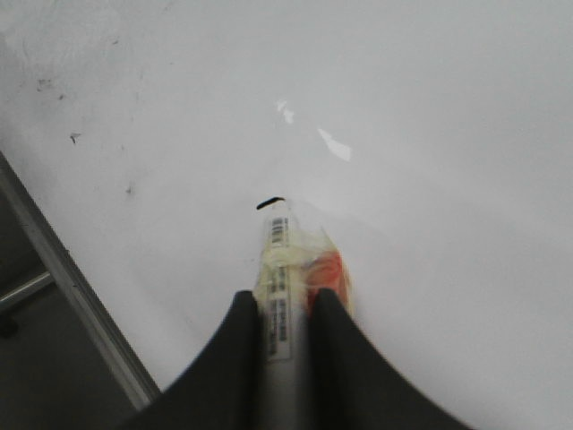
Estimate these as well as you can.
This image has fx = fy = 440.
[request] distance from camera to pixel x=164, y=21? Measure in mm.
[reply] Roughly 245 millimetres.
[request] If I'm looking through this camera, how far away is pixel x=1, y=49? Measure in mm.
[reply] The depth is 352 millimetres.
[request] Pixel x=27, y=309 is how far from the camera? Measure in mm.
[reply] Its depth is about 1219 millimetres.
